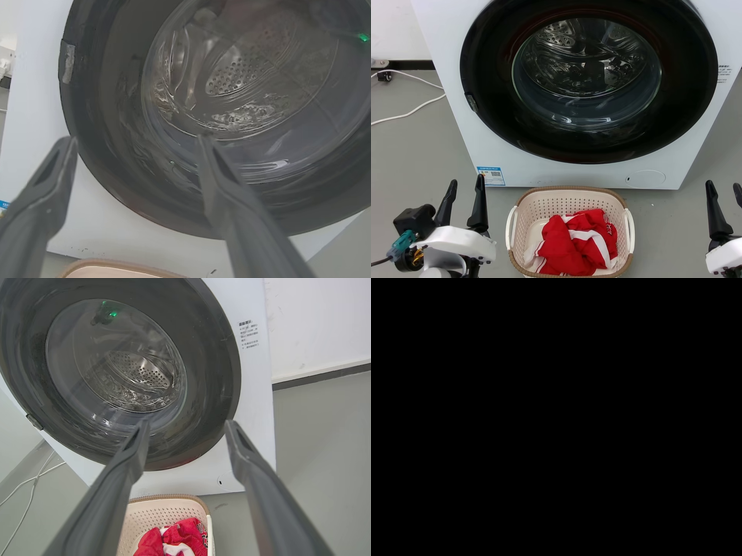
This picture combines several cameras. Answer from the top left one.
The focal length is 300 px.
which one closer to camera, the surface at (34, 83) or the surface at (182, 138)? the surface at (34, 83)
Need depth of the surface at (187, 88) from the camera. 44.6 cm
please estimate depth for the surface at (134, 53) 34.4 cm
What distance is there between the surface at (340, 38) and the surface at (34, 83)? 39.4 cm
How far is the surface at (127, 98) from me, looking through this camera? 37.5 cm
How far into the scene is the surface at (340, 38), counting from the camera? 39.8 cm
